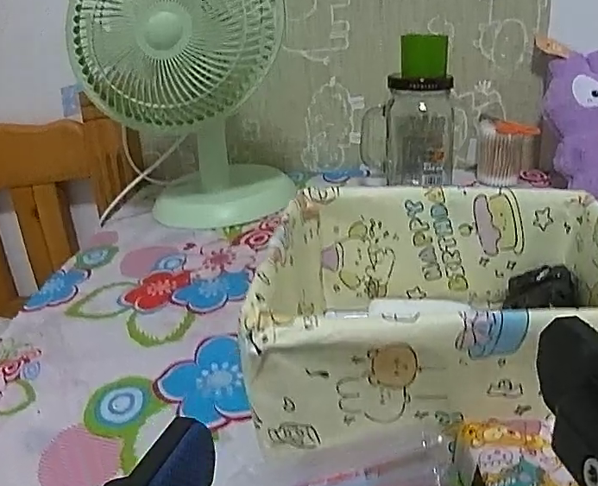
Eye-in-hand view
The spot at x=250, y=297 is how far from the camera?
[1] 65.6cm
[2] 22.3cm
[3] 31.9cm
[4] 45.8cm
2
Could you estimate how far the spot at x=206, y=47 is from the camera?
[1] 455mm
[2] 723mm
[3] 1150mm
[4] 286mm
1
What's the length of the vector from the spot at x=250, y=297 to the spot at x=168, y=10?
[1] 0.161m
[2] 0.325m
2
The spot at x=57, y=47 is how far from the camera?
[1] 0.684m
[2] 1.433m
1
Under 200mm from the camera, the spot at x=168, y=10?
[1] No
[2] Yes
1
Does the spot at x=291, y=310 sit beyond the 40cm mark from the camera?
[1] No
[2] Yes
1
